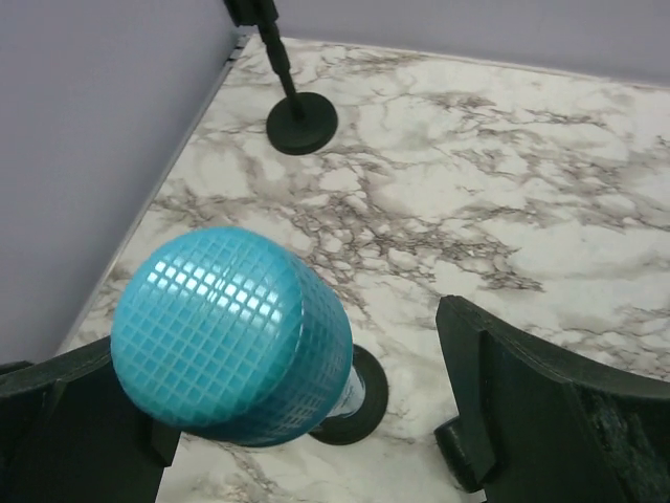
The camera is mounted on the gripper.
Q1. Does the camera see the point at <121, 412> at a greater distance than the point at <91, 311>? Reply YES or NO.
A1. NO

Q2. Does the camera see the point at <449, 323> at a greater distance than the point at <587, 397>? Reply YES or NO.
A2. YES

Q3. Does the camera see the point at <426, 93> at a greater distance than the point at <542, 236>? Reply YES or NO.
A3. YES

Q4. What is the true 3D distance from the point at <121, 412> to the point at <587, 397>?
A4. 9.2 cm

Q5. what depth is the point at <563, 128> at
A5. 54.6 cm

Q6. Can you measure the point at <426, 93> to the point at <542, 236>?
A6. 27.1 cm

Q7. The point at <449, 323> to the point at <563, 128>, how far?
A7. 52.4 cm

